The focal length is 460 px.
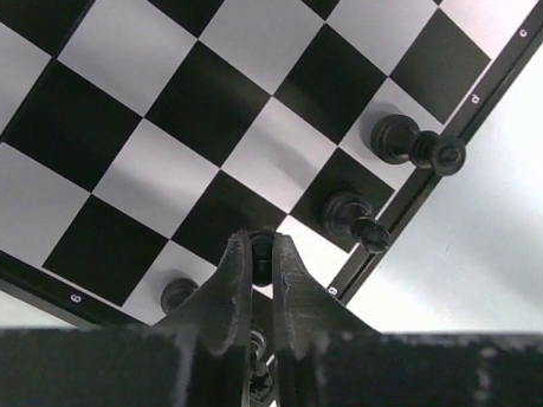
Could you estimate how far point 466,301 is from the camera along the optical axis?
0.749ft

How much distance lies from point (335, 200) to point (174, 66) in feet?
0.247

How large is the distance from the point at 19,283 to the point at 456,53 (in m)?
0.179

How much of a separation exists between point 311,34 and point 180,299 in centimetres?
10.5

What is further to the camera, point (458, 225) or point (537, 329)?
point (537, 329)

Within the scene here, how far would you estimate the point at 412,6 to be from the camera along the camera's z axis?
0.537 ft

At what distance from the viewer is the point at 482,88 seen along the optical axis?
180 mm

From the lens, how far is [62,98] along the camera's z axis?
0.477 ft

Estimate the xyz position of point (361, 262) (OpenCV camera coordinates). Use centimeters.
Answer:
(3.7, 2.4, 19.0)

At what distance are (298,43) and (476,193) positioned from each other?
0.112 m

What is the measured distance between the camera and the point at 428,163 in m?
0.147

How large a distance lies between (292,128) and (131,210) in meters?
0.064

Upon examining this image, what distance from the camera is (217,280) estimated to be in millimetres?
103

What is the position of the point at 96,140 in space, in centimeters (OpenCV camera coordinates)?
(-5.8, -2.1, 15.1)

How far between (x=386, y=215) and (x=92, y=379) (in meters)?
0.165

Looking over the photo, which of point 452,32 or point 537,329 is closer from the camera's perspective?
point 452,32

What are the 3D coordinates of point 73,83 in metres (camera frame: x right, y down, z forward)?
(-0.063, -0.038, 0.145)

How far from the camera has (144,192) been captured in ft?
0.526

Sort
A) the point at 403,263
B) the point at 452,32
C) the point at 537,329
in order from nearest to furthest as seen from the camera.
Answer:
1. the point at 452,32
2. the point at 403,263
3. the point at 537,329

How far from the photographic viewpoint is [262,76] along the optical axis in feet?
0.519

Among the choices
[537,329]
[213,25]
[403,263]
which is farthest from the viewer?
[537,329]

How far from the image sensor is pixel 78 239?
0.160 meters

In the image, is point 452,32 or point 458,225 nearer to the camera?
point 452,32
